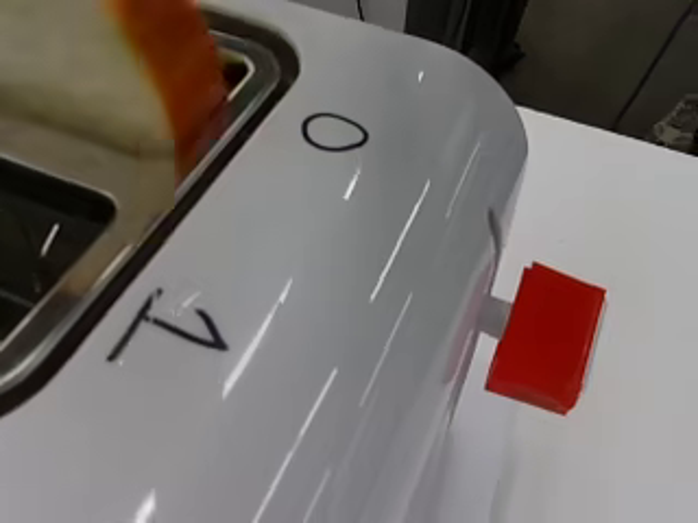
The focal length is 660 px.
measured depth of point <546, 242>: 43 centimeters
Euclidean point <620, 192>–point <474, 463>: 24 centimeters
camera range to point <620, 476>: 34 centimeters
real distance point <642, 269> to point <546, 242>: 6 centimeters
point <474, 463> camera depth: 34 centimeters
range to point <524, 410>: 36 centimeters
